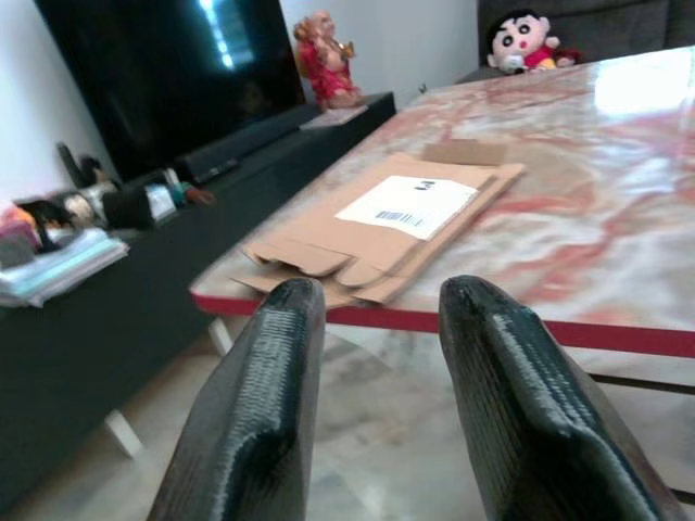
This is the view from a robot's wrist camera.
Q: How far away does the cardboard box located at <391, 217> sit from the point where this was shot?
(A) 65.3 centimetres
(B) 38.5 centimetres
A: B
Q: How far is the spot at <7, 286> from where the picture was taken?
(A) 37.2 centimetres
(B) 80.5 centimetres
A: B
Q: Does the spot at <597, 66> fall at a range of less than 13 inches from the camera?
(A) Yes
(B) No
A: B
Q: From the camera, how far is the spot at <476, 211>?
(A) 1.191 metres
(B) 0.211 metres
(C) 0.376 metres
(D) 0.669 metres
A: C
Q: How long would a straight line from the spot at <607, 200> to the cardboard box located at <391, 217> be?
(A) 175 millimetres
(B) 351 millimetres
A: A
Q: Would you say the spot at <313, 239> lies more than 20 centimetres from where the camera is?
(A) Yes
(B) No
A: A
